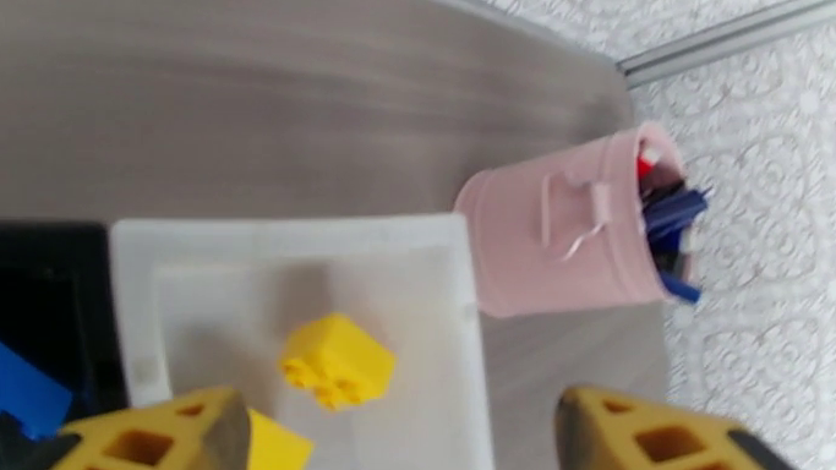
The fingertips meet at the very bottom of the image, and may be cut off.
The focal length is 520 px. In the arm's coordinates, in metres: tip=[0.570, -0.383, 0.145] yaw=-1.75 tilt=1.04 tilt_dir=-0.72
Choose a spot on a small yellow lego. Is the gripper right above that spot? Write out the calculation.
Small yellow lego: pixel (279, 451)
Where the gripper would land: (192, 372)
Error right in the picture ≈ 0.022 m
Error up in the picture ≈ -0.026 m
Picture right, in the arm's axes = (cos(yaw), sin(yaw)) = (cos(-1.75), sin(-1.75)) = (-0.178, -0.984)
Picture up, in the arm's axes = (-sin(yaw), cos(yaw)) = (0.984, -0.178)
Move = error right × picture right + error up × picture up = 0.022 × (-0.178, -0.984) + (-0.026) × (0.984, -0.178) = (-0.029, -0.017) m
Target = tip + move = (0.570, -0.383) + (-0.029, -0.017) = (0.541, -0.400) m
Length of the move = √((-0.029)² + (-0.017)²) = 0.034 m
Lined up (within 0.02 m)? 0.034 ≥ 0.02, so no
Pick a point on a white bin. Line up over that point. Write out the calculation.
White bin: pixel (211, 293)
Where the gripper would land: (192, 372)
Error right in the picture ≈ 0.006 m
Error up in the picture ≈ 0.033 m
Picture right, in the arm's axes = (cos(yaw), sin(yaw)) = (cos(-1.75), sin(-1.75)) = (-0.178, -0.984)
Picture up, in the arm's axes = (-sin(yaw), cos(yaw)) = (0.984, -0.178)
Move = error right × picture right + error up × picture up = 0.006 × (-0.178, -0.984) + 0.033 × (0.984, -0.178) = (0.031, -0.012) m
Target = tip + move = (0.570, -0.383) + (0.031, -0.012) = (0.601, -0.395) m
Length of the move = √(0.031² + (-0.012)²) = 0.033 m
Lined up before the move (within 0.02 m)? 0.033 ≥ 0.02, so no
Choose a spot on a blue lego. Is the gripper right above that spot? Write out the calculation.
Blue lego: pixel (10, 386)
Where the gripper would land: (192, 372)
Error right in the picture ≈ -0.073 m
Error up in the picture ≈ -0.011 m
Picture right, in the arm's axes = (cos(yaw), sin(yaw)) = (cos(-1.75), sin(-1.75)) = (-0.178, -0.984)
Picture up, in the arm's axes = (-sin(yaw), cos(yaw)) = (0.984, -0.178)
Move = error right × picture right + error up × picture up = -0.073 × (-0.178, -0.984) + (-0.011) × (0.984, -0.178) = (0.002, 0.074) m
Target = tip + move = (0.570, -0.383) + (0.002, 0.074) = (0.572, -0.309) m
Length of the move = √(0.002² + 0.074²) = 0.074 m
Lined up (within 0.02 m)? 0.074 ≥ 0.02, so no
